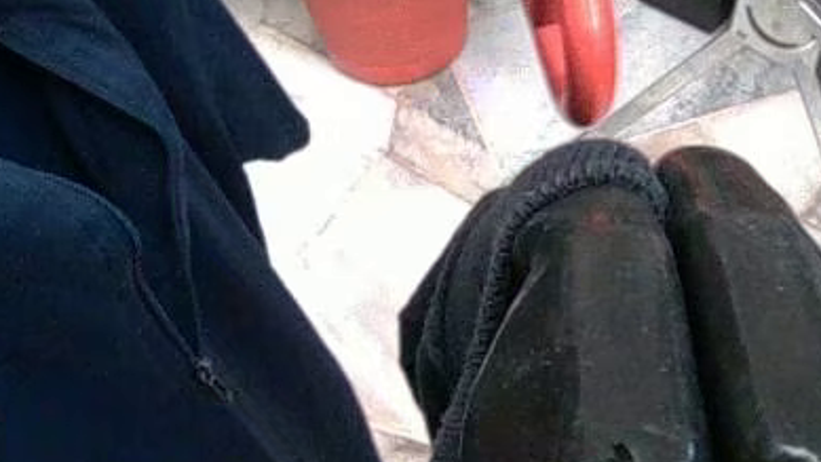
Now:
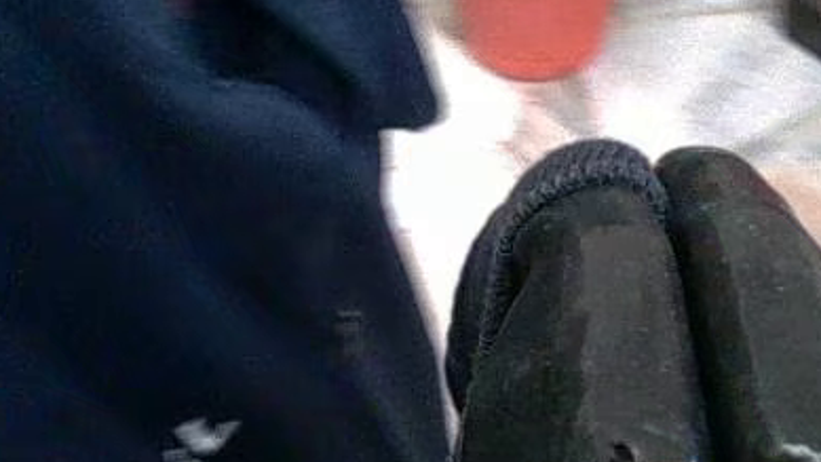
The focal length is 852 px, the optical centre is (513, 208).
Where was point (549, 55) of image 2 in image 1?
[412, 57]
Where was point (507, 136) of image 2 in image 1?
[384, 142]
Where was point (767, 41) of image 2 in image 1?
[623, 9]
